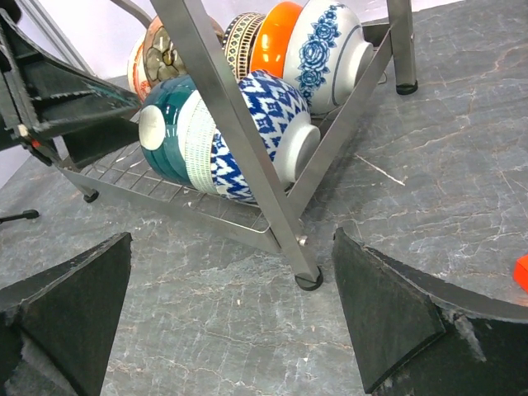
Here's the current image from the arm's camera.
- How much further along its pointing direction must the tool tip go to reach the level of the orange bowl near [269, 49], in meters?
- roughly 0.226 meters
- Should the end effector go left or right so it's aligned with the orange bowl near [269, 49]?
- right
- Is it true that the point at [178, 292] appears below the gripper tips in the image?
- yes
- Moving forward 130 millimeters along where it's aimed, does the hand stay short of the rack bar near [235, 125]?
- no
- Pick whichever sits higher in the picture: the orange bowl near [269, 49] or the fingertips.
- the orange bowl near [269, 49]
